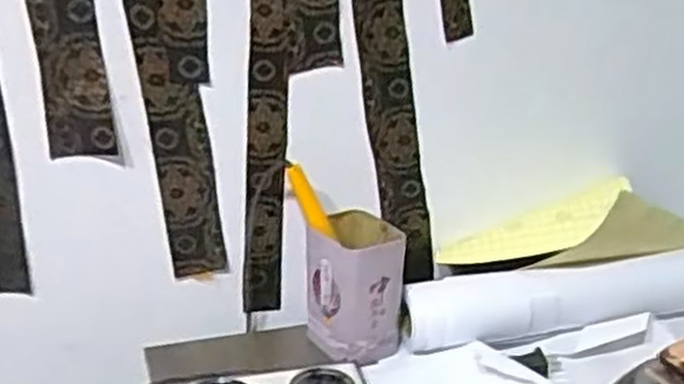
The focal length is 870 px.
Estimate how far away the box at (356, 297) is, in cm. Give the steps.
Endpoints: (357, 210), (357, 365)
True size ~ 13.5 cm
Apparent size = 365 - 210 = 155 px
Depth = focal length * true size / apparent size = 870 * 13.5 / 155 = 75.8 cm
